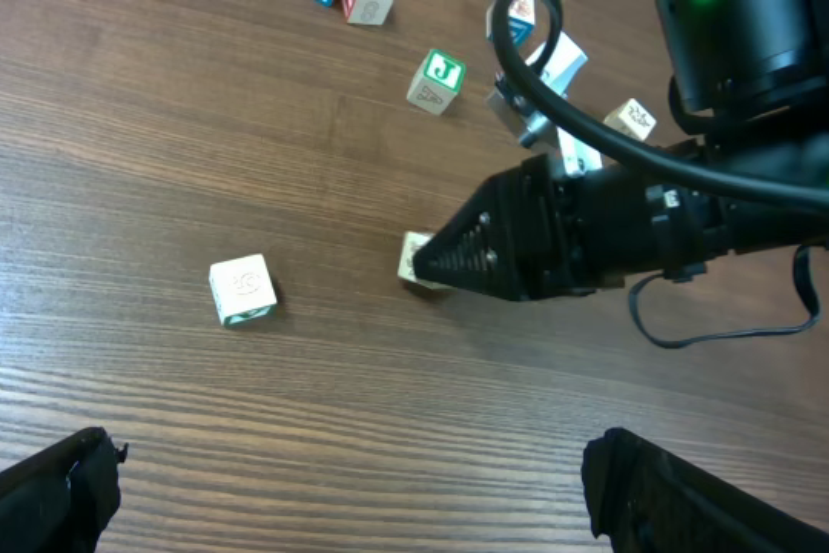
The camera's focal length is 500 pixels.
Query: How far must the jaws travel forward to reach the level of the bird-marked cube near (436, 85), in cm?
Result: 31.9 centimetres.
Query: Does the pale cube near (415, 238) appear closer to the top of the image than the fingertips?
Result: Yes.
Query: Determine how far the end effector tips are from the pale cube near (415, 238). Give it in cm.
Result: 23.9 centimetres.
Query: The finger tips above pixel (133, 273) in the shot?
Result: No.
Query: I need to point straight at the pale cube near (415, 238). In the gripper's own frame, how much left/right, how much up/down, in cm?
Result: Right by 3.5 centimetres / down by 4.8 centimetres.
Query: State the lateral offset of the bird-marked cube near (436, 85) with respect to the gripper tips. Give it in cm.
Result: Right by 5.5 centimetres.
